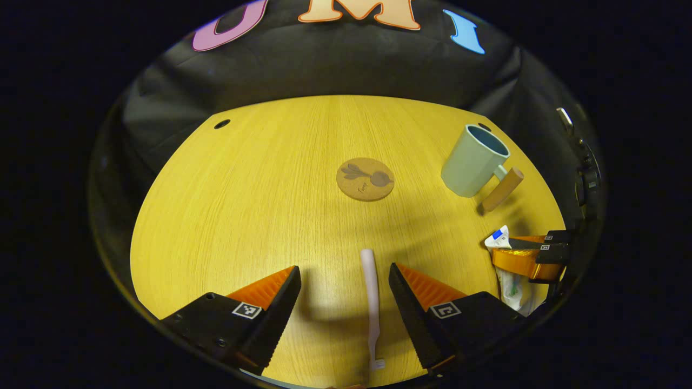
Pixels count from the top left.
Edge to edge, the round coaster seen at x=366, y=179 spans 8.0 centimetres.
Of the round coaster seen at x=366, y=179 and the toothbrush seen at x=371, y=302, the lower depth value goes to the toothbrush.
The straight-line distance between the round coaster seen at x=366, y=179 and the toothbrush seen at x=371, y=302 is 17.1 centimetres.
